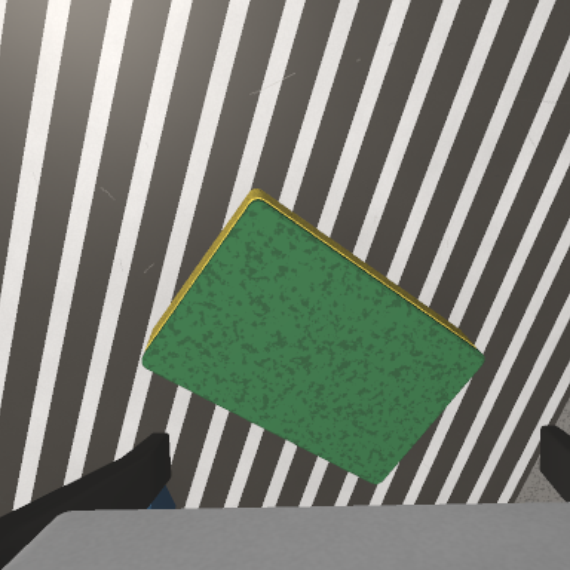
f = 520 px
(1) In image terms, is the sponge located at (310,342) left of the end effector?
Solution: Yep
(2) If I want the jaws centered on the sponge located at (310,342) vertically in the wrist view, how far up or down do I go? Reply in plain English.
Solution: In the end effector frame, the vertical misalignment between the approach axis and the sponge located at (310,342) is 0.9 inches up.
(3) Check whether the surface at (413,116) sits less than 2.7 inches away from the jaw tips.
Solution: Nope
